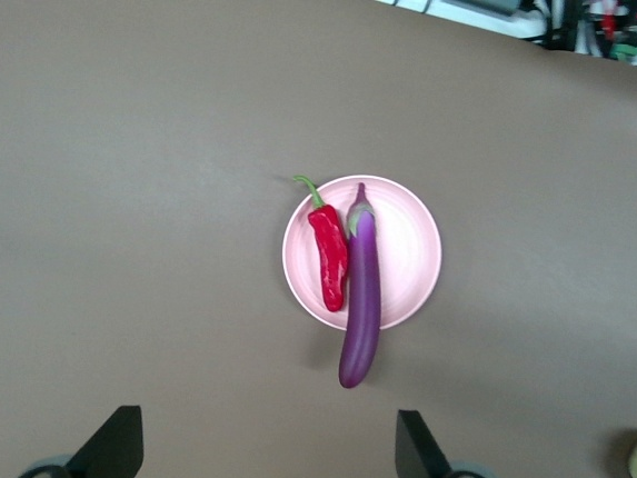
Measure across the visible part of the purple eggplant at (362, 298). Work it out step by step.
Physical span ≈ 22.2 cm
Opposite edges: (358, 383), (367, 200)
Span in pixels = √((367 - 358)² + (383 - 200)²) = 183 px
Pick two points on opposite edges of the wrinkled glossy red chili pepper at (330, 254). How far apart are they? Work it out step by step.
Physical span ≈ 15.4 cm
Opposite edges: (314, 185), (343, 304)
Span in pixels = √((343 - 314)² + (304 - 185)²) = 122 px
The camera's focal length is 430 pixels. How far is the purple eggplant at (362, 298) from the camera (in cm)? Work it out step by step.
Distance = focal length × physical span / span in pixels = 430 × 22.2 / 183 = 52.2 cm
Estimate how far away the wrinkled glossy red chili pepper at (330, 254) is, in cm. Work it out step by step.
Distance = focal length × physical span / span in pixels = 430 × 15.4 / 122 = 54.3 cm
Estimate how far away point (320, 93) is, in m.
0.56
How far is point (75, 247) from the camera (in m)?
0.60
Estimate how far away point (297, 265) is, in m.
0.57
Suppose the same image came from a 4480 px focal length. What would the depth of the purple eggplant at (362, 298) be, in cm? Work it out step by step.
Distance = focal length × physical span / span in pixels = 4480 × 22.2 / 183 = 543.5 cm
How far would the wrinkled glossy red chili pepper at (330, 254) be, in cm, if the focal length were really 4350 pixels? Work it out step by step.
Distance = focal length × physical span / span in pixels = 4350 × 15.4 / 122 = 549.1 cm
